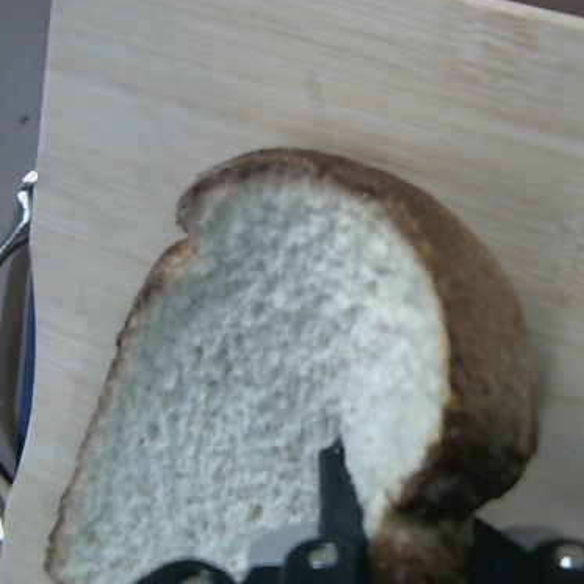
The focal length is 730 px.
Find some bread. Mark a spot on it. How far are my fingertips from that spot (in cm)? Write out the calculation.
Where the fingertips would meet: pixel (369, 495), depth: about 16.0 cm
Bread: pixel (324, 304), depth: about 14.4 cm
Forward = object depth - fingertip depth = 14.4 - 16.0 = -1.6 cm
Right of the fingertips: about -1.0 cm
Down from the fingertips: about -4.4 cm
Total distance = sqrt(forward^2 + right^2 + down^2) = sqrt((-1.6)^2 + (-1.0)^2 + (-4.4)^2) = 4.8 cm
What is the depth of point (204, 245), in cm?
15.1
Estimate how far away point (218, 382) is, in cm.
15.7
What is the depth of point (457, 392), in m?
0.127
